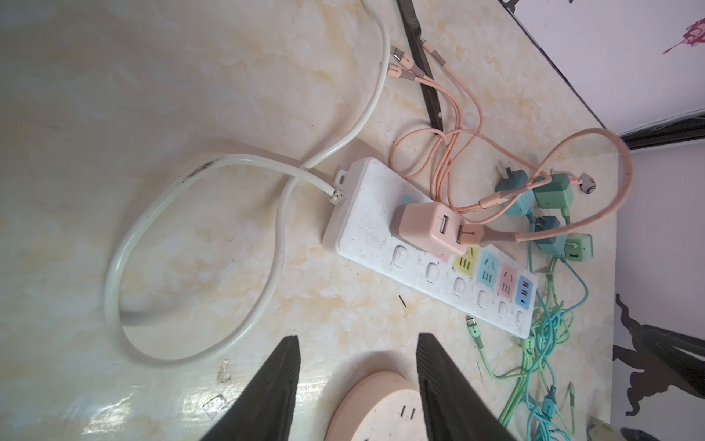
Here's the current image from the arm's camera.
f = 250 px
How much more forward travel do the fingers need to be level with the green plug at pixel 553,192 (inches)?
About 11.0 in along the axis.
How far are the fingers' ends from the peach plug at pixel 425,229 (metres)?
Roughly 0.096 m.
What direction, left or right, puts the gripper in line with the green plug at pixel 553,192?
Pretty sure it's right.
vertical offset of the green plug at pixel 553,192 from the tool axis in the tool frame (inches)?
You'd move 2.2 in down.
